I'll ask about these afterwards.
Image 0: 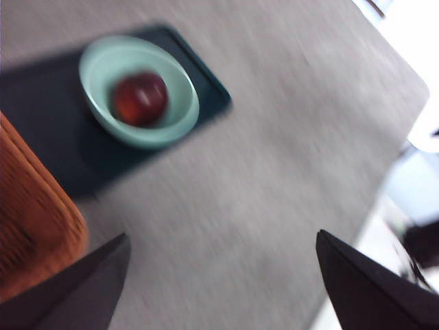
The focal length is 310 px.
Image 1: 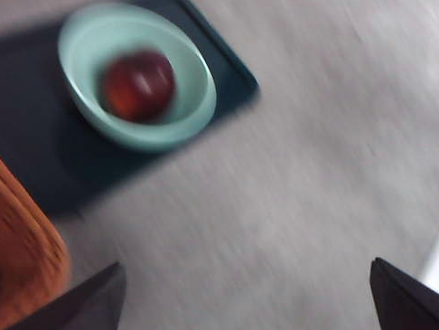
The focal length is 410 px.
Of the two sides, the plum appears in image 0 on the left.
